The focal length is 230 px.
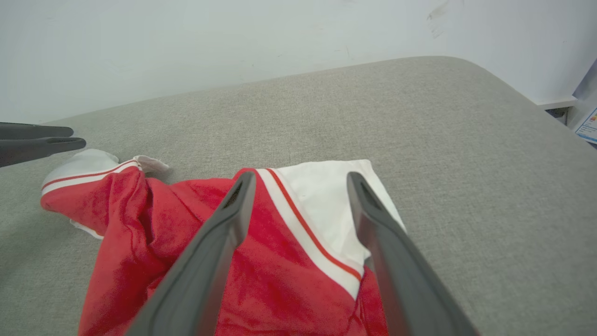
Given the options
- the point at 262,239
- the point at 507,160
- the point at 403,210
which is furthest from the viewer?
the point at 507,160

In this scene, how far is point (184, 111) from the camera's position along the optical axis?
0.35 metres

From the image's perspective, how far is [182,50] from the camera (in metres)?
0.53

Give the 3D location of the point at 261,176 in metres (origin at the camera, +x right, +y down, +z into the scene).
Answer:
(-0.026, 0.009, 0.168)

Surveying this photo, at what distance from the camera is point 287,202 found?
6.31 inches

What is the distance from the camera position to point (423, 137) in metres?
0.24

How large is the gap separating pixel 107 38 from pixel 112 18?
52mm

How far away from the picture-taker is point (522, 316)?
0.13m

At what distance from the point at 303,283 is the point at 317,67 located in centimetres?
54.6

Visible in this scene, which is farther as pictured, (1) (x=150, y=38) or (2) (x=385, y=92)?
(1) (x=150, y=38)

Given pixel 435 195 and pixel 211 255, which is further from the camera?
pixel 435 195

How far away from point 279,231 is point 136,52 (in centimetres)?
61.5

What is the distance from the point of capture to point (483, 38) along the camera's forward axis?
538 mm

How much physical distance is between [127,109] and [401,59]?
506 mm

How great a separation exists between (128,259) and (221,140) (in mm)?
166

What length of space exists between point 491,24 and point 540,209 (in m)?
0.57

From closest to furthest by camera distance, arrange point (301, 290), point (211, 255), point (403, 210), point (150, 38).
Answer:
point (211, 255) < point (301, 290) < point (403, 210) < point (150, 38)

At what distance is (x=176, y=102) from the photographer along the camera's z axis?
0.39 meters

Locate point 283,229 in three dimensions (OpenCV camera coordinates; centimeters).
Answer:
(-0.9, 4.3, 15.2)

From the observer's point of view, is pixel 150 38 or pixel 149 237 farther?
pixel 150 38

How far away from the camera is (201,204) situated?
16.2 centimetres

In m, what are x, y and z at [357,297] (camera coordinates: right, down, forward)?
(0.035, 0.076, 0.128)

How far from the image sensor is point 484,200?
183 millimetres
